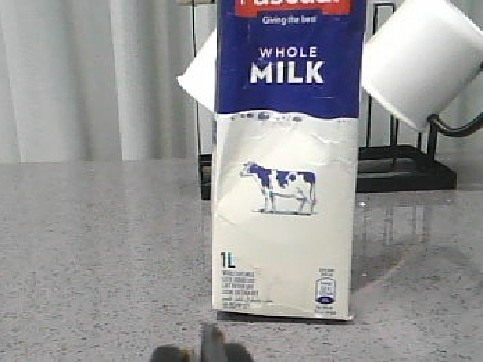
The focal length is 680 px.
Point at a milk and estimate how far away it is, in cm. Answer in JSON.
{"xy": [287, 129], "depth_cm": 33.5}
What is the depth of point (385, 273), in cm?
43.0
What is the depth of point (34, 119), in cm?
77.6
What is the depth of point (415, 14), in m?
0.541
